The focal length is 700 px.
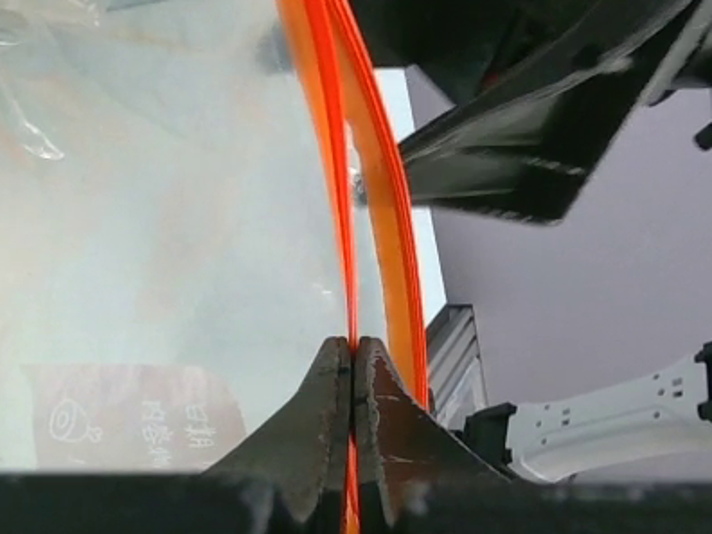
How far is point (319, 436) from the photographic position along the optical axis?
92mm

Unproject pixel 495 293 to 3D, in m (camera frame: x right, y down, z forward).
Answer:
(0.193, 0.037, 0.973)

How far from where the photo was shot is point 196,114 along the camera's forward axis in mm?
377

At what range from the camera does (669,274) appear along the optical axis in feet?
2.842

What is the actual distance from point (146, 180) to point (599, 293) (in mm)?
695

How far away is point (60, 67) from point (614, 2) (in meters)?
0.251

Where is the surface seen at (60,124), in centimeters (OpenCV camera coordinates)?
(-14.4, -6.9, 34.1)

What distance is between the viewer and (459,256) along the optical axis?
972 mm

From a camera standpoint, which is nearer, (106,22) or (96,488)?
(96,488)

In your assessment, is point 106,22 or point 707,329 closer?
point 106,22

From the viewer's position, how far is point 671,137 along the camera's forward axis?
815 mm

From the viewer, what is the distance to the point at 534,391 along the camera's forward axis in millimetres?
1002

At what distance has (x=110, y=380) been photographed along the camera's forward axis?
37.1 cm

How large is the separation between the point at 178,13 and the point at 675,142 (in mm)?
656

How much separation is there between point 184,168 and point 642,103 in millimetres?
243

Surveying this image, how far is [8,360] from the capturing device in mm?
338

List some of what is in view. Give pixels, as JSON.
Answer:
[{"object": "zipper strip", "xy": [392, 214]}]
